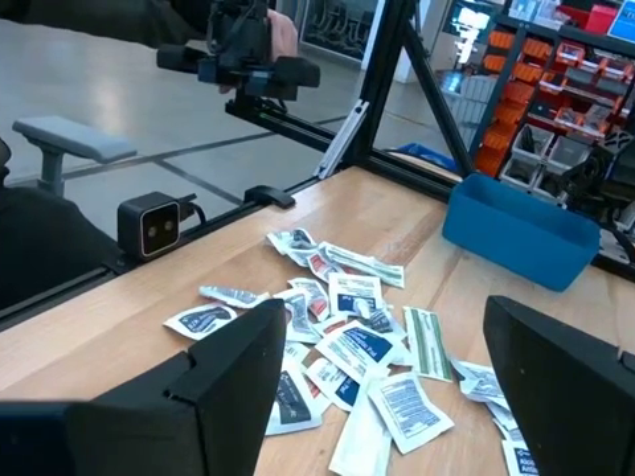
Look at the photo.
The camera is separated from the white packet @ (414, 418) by 30.3 cm.
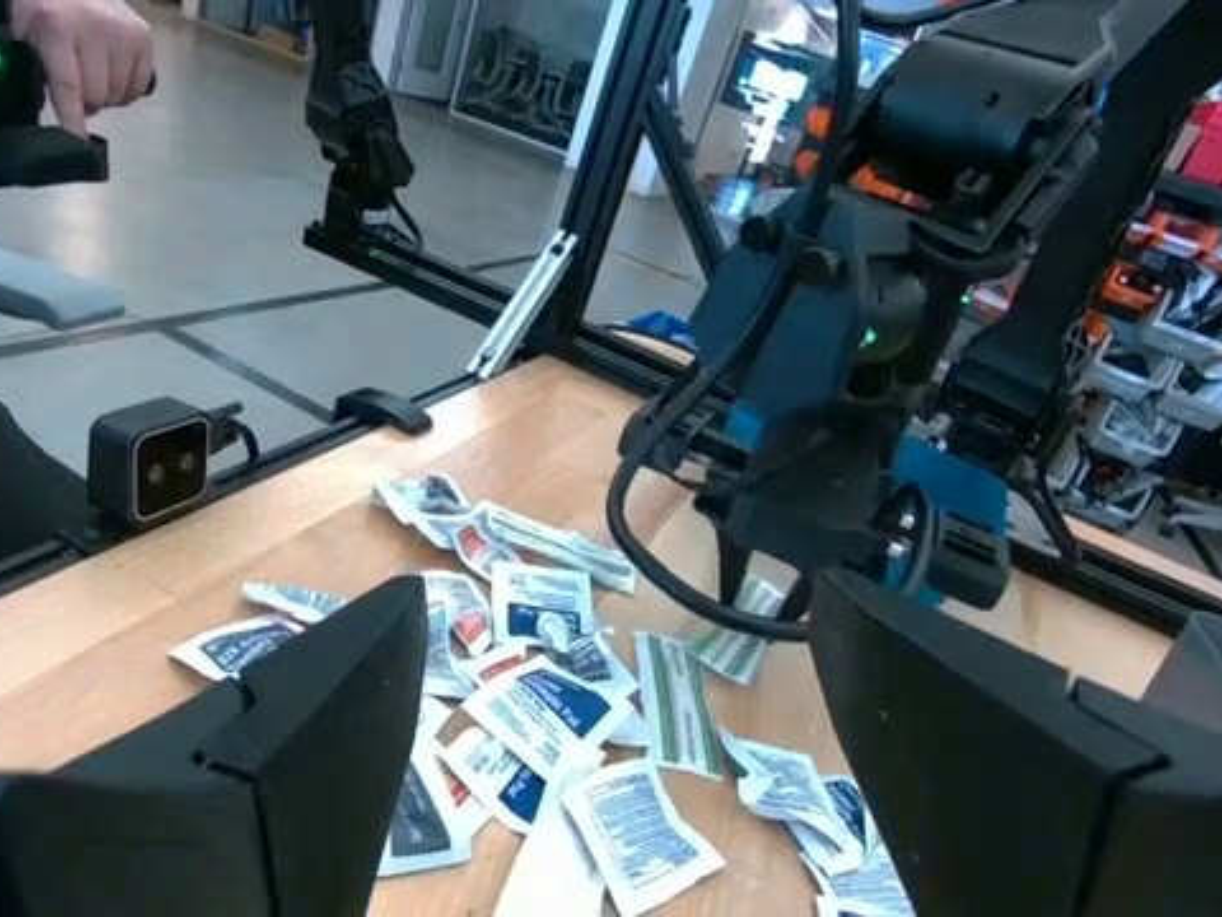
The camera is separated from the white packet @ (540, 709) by 33.6 cm.
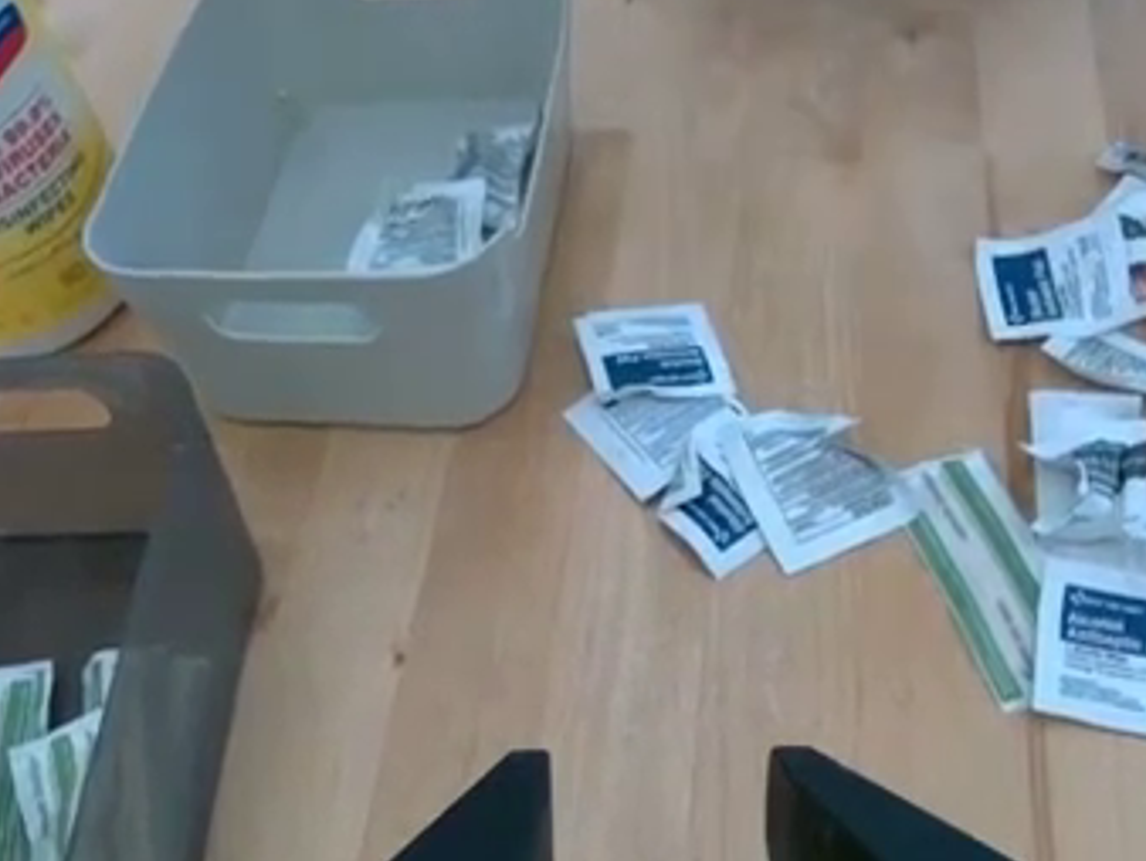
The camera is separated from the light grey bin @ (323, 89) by 47.9 cm.
